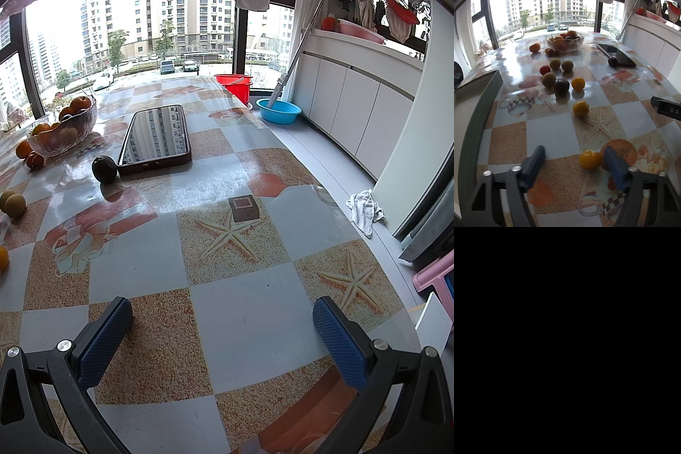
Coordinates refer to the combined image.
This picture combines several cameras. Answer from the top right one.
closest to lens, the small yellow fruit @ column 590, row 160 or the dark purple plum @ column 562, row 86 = The small yellow fruit.
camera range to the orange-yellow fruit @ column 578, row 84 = 16.7 centimeters.
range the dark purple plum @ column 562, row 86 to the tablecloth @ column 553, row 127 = 6.7 centimeters.
